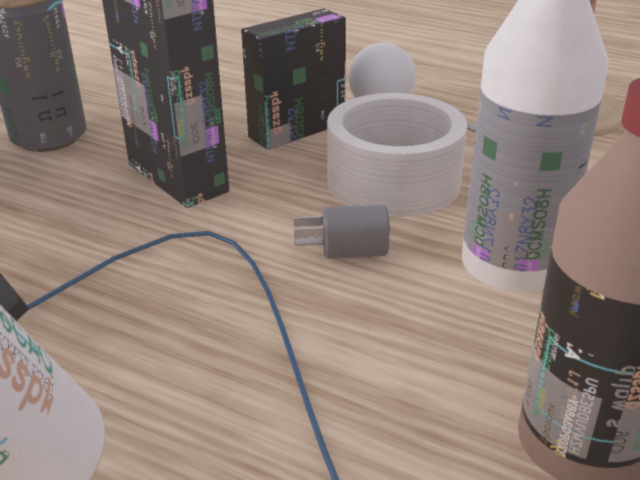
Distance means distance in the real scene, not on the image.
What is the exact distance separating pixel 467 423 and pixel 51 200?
13.18 inches

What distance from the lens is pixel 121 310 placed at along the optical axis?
452 millimetres

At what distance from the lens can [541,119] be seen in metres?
0.401

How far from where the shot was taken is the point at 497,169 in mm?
428

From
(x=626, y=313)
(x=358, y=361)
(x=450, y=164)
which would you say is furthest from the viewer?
(x=450, y=164)

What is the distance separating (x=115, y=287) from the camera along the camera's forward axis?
470mm

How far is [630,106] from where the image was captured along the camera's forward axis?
274 mm

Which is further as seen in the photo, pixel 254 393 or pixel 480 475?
pixel 254 393

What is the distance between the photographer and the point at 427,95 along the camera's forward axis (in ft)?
2.290

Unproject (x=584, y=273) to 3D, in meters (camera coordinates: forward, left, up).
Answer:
(0.294, -0.099, -0.013)

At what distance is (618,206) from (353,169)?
0.854ft

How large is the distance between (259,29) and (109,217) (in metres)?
0.176

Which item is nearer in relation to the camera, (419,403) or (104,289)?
(419,403)

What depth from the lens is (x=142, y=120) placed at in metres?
0.546

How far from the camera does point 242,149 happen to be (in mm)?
616

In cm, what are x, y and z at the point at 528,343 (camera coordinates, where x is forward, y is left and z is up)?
(42.6, -11.3, -5.6)

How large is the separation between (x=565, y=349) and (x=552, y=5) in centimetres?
17.3
